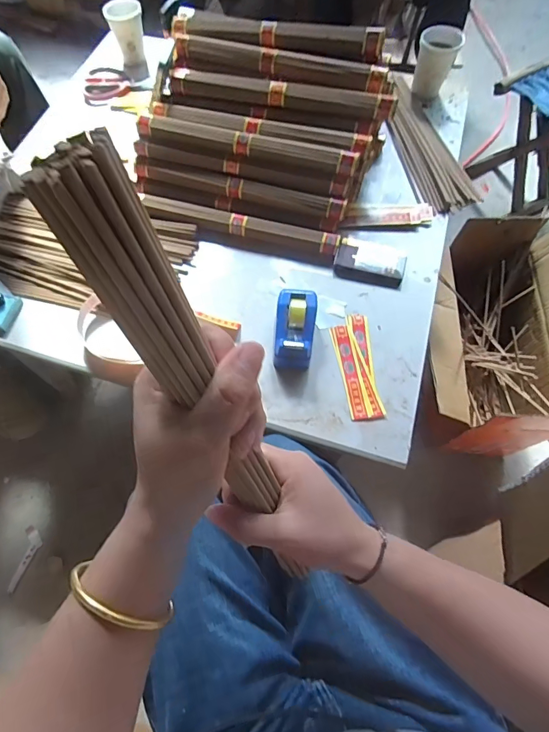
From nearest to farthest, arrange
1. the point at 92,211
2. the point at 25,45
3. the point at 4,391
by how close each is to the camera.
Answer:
the point at 92,211, the point at 4,391, the point at 25,45

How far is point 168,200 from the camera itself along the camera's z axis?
0.634 m

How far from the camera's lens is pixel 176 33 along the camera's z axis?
653 millimetres

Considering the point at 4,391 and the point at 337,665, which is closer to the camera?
the point at 337,665

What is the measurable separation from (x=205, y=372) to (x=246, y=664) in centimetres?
35.8

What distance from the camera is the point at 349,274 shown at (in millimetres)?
620

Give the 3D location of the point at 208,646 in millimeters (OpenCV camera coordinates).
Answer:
(-68, 277, 382)

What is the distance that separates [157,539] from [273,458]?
0.100m

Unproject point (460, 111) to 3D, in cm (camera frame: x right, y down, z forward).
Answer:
(34.0, -47.4, 78.5)

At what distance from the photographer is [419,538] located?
96.0 centimetres

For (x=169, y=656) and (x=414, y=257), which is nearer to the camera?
(x=169, y=656)

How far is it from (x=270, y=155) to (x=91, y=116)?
1.377 ft

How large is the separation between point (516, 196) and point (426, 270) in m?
0.800

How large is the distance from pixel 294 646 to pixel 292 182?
0.618 m

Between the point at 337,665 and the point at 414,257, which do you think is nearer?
the point at 337,665

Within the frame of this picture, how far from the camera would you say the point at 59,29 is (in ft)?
5.058

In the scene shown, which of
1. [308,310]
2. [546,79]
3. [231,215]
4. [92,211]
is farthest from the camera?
[546,79]

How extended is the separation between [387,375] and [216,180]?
39.7 cm

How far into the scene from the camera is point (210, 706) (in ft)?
1.198

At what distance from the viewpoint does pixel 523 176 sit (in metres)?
1.172

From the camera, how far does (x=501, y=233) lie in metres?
0.857

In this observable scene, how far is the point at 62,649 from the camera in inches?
8.17

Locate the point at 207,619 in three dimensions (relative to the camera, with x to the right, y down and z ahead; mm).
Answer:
(-70, 257, 393)
